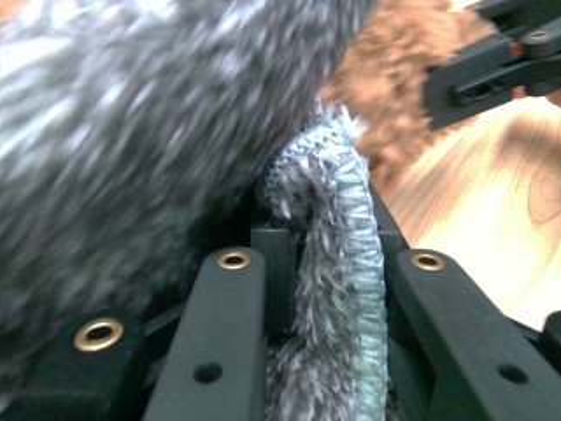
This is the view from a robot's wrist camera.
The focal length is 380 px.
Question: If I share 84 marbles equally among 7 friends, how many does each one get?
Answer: 12 marbles

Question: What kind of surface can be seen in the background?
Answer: There is a light wood-grain surface, seen on the right side.

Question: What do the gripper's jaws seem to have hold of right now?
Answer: The stitched edge of a fuzzy grey fabric

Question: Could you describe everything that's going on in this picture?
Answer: Dark gripper fingers with brass-coloured fittings are at the bottom, with a fuzzy grey piece with pale blue-green edge stitching between them. A large mass of grey fuzzy material fills the left side. Behind it are something brown and fluffy, another dark mechanical part at the upper right, and a light wood-grain surface.

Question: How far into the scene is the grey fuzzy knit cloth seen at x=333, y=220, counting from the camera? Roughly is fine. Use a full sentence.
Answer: By my estimate, the grey fuzzy knit cloth seen at x=333, y=220 is 3 in from the camera.

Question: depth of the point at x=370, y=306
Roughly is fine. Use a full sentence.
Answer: Along the camera's viewing axis, the point at x=370, y=306 is 3 in out.

